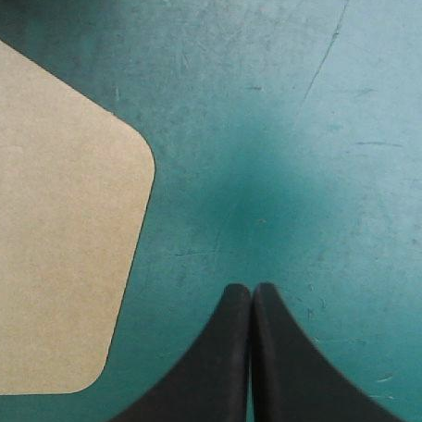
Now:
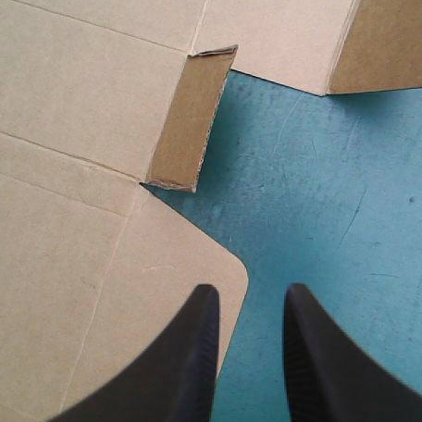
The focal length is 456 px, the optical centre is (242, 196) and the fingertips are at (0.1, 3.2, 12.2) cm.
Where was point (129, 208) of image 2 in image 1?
out of view
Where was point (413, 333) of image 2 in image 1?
[419, 232]
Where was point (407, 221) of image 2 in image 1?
[421, 49]
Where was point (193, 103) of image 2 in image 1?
out of view
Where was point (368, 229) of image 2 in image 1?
[355, 67]
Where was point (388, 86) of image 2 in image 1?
out of view
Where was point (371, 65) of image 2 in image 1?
out of view
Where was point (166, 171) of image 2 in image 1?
out of view
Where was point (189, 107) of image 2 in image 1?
out of view
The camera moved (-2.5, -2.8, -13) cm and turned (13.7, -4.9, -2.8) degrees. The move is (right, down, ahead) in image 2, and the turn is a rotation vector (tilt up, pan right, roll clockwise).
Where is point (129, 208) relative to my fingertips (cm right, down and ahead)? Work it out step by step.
In image 1: out of view, so can't triangulate
Estimated depth ~ 33.2 cm
Right of the camera = (x - centre x) * depth / focal length = (129 - 242) * 33.2 / 456 = -8.2 cm
Down from the camera = (y - centre y) * depth / focal length = (208 - 196) * 33.2 / 456 = 0.9 cm
Offset = (right, down, depth) - fingertips = (-8.2, 0.9, 33.2) - (0.1, 3.2, 12.2) = (-8.3, -2.3, 21.0) cm
If I closed now, would that point be between the fingertips? no
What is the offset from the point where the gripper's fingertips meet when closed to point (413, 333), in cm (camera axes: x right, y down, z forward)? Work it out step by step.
In image 1: (419, 232)
Lens distortion: small
With the camera's turn undone = (419, 232) rotated by (-13.7, 4.9, 2.8) degrees = (472, 361)
Disparity in x = 472 - 413 = 59 px
Pixels from centre = 472 - 242 = 230 px
Depth = (focal length * move right - pixels from centre * move ahead) / disparity = (456 * (-2.5) - 230 * (-13)) / 59 = (-1140 - (-2990)) / 59 = 1850 / 59 = 31.4 cm
Right of the camera ~ 11.6 cm
Down from the camera ~ 9.3 cm
Offset = (right, down, depth) - fingertips = (11.6, 9.3, 31.4) - (0.1, 3.2, 12.2) = (11.5, 6.1, 19.2) cm
If I closed now, would that point be between the fingertips? no
